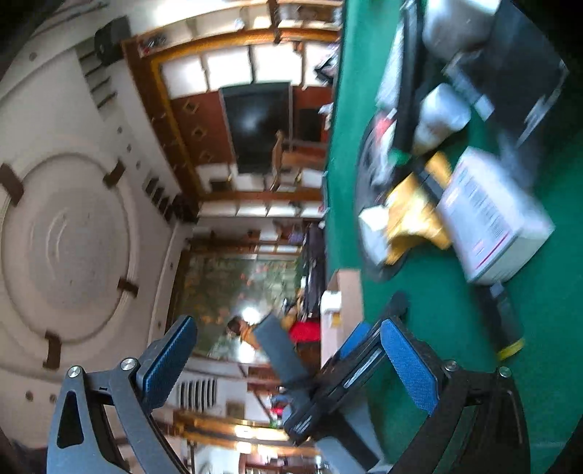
<question>Locate a packet and estimate the distance from the camera (centimeters). It may not be in the frame, in which case answer "can't see it".</question>
<answer>column 411, row 214, 13 centimetres</answer>
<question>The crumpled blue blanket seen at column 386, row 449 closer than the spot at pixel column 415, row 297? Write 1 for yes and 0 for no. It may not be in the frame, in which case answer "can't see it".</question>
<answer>can't see it</answer>
<question>From where this photo was taken, how far away is the spot at pixel column 409, row 93 (centimeters)? No need to be exact.</question>
<answer>9 centimetres.</answer>
